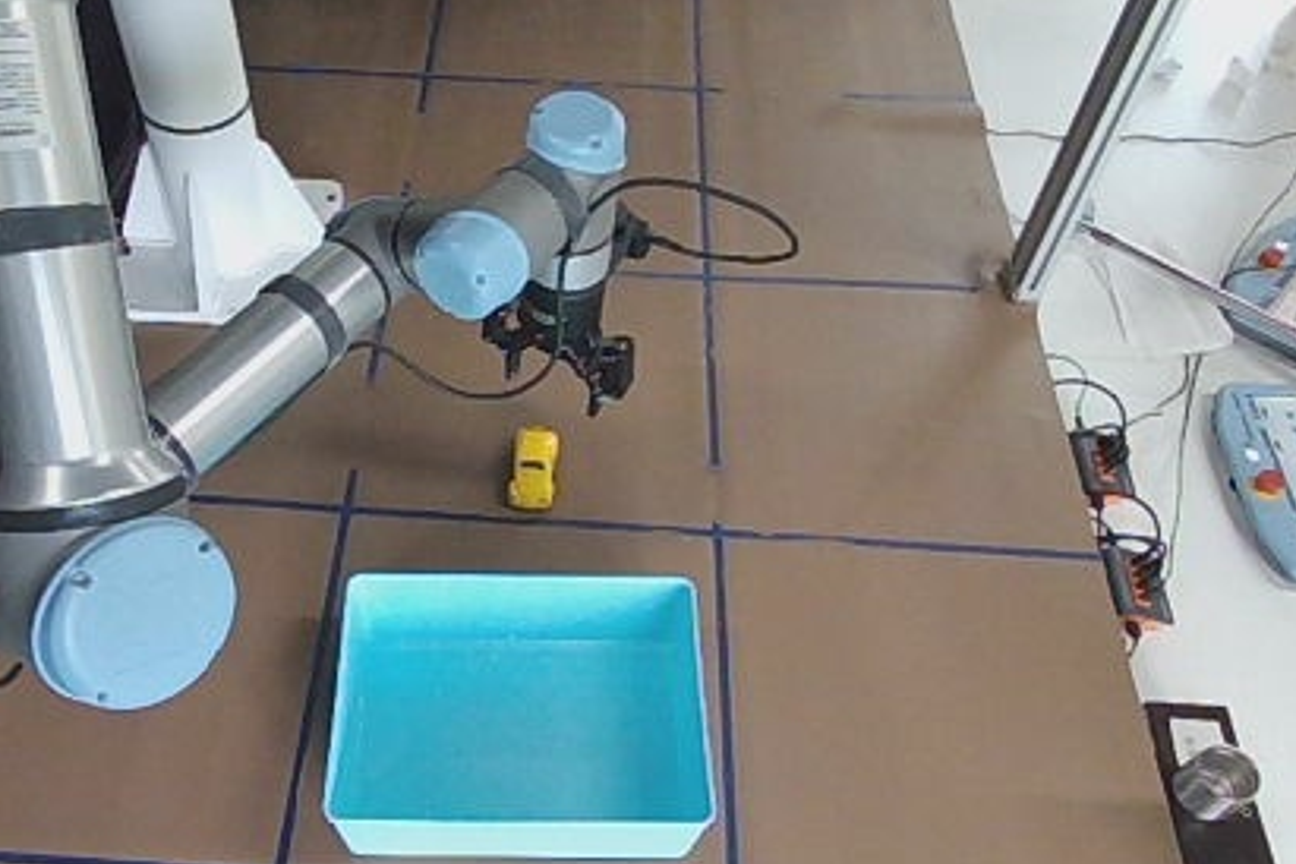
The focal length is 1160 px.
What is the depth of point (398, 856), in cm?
103.1
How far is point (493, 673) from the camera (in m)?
1.130
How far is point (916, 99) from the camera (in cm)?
168.5
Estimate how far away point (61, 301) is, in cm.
62.5
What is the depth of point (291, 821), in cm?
105.3
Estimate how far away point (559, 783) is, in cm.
106.5
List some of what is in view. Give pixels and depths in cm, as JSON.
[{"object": "silver metal cylinder", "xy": [1221, 780], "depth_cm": 109.0}]
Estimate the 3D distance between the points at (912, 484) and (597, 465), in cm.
34.5
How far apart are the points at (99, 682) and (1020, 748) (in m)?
0.846
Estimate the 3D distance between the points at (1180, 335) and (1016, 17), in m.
0.773
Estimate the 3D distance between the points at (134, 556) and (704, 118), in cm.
128.8
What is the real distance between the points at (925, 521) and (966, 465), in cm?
9.9
